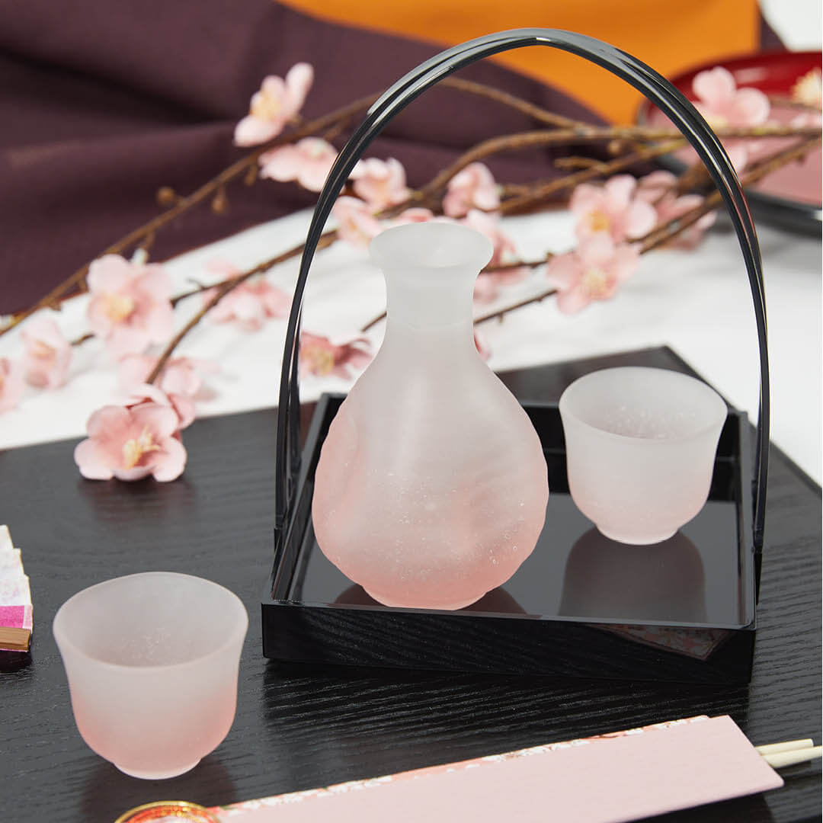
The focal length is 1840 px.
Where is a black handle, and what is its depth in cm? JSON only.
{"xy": [431, 78], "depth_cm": 62.4}
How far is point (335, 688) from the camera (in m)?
0.662
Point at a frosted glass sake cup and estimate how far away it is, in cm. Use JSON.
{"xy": [153, 669], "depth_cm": 58.5}
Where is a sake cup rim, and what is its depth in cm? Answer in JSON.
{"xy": [149, 667], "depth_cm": 60.4}
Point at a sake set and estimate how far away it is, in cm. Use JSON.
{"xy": [485, 463], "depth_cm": 64.6}
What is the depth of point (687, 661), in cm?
65.6
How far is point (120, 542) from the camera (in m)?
0.755
